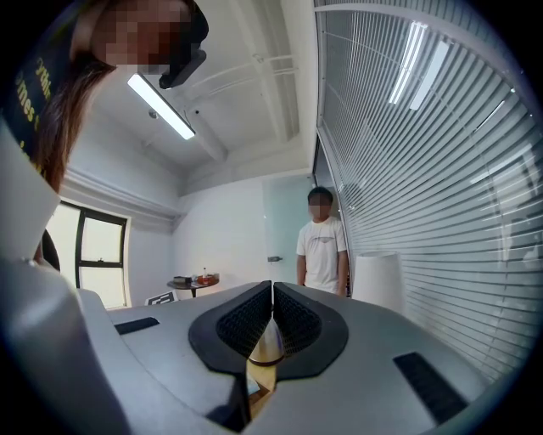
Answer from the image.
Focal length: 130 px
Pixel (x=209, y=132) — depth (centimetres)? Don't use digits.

Two hundred twelve centimetres.

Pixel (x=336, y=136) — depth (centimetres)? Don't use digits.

Eighty-seven centimetres.

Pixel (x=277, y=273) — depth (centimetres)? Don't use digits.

One hundred eighty-four centimetres.

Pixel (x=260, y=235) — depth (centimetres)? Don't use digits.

Two hundred three centimetres.

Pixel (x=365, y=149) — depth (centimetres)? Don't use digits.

Fifty-five centimetres.

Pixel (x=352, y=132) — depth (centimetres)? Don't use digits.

Sixty-two centimetres.

